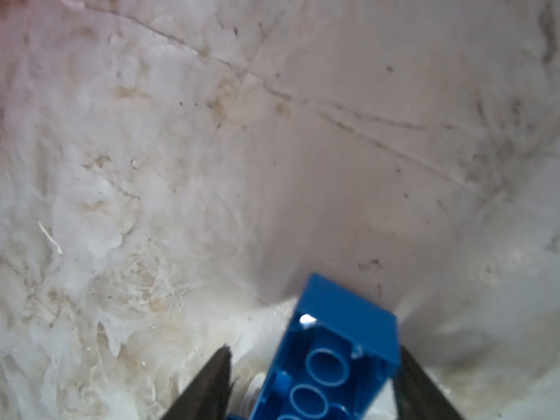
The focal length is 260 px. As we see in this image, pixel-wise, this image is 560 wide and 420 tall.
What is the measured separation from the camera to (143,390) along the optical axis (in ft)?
0.525

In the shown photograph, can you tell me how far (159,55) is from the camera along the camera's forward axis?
0.310 feet

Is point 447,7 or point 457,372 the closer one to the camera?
point 447,7

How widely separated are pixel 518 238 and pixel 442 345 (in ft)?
0.136

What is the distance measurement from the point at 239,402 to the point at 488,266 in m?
0.125

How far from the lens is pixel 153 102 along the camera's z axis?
101mm

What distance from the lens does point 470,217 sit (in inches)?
2.78

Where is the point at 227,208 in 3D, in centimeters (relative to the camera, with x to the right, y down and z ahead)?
(-1.9, 0.0, 10.2)

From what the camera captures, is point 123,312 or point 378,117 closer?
point 378,117

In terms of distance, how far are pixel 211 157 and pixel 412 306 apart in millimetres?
85

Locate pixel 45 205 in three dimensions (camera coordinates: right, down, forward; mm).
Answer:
(-111, -2, 142)

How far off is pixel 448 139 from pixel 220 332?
0.115 meters

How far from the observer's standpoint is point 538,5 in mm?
53

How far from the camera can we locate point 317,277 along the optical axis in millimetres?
94

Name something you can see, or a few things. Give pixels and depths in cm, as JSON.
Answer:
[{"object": "blue brick", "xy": [332, 368], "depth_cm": 8.3}]

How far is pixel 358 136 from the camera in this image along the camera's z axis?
77mm

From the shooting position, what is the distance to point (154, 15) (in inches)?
3.59

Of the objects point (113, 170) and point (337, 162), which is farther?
point (113, 170)
